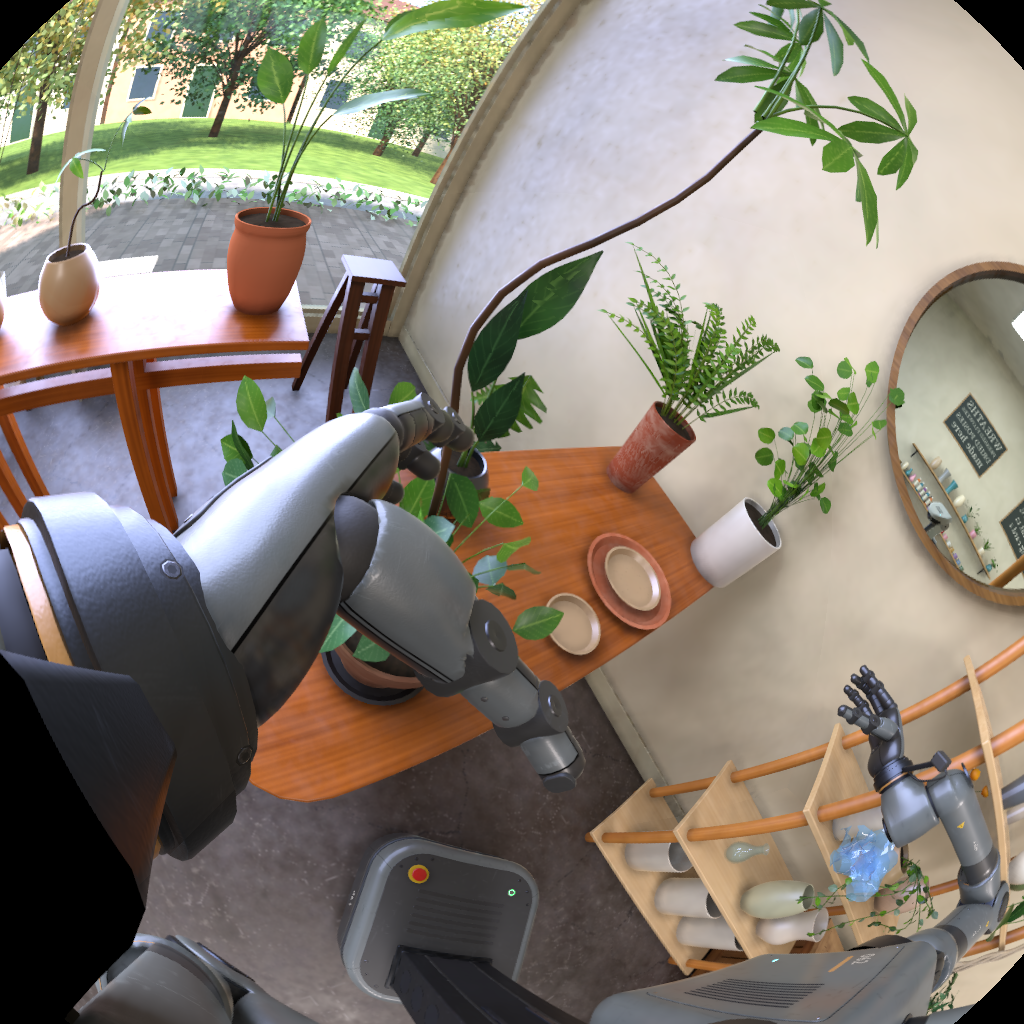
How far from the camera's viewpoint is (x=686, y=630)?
1122 mm

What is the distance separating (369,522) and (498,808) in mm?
1302

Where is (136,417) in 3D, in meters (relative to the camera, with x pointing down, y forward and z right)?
(-0.192, 0.562, -0.761)

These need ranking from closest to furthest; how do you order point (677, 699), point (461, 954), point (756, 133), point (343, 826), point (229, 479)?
point (756, 133)
point (229, 479)
point (461, 954)
point (343, 826)
point (677, 699)

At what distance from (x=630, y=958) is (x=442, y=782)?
1020mm

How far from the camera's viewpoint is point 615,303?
1.142 m

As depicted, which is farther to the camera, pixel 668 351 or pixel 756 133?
pixel 668 351

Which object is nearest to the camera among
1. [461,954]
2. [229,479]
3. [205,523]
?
[205,523]

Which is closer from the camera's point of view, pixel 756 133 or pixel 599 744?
pixel 756 133

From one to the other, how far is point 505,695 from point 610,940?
5.255 ft

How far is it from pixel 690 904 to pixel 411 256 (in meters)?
3.062

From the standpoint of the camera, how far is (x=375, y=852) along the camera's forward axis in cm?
68.8

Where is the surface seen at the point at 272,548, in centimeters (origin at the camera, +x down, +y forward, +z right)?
(0.6, 6.0, -4.0)

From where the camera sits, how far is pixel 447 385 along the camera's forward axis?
1.931m

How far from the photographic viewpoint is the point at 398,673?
1.104ft

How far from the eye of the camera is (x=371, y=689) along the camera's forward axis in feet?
1.426

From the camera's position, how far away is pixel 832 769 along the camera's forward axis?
0.592 meters

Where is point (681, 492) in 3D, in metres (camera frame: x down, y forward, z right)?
(-0.055, 1.088, 0.481)

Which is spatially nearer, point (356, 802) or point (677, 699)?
point (356, 802)

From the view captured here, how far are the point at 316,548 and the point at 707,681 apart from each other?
4.242ft

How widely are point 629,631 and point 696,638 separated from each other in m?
0.553

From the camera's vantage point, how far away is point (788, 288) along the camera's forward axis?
73.6 cm

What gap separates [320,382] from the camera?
174.7 cm
